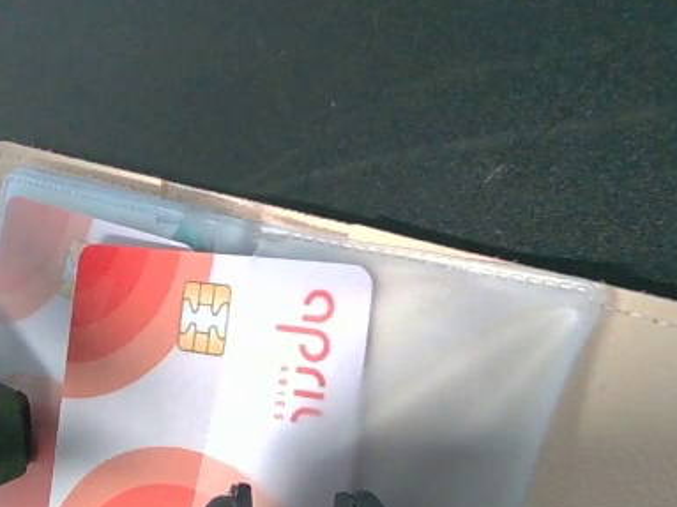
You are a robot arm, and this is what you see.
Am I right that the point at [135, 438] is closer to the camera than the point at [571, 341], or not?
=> Nope.
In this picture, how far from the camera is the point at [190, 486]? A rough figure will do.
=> 10 cm.
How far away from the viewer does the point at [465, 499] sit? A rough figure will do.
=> 9 cm.
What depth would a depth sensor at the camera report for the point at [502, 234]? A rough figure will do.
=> 9 cm.
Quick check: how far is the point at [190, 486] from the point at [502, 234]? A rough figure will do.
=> 6 cm.
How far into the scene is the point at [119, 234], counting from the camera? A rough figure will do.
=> 12 cm.
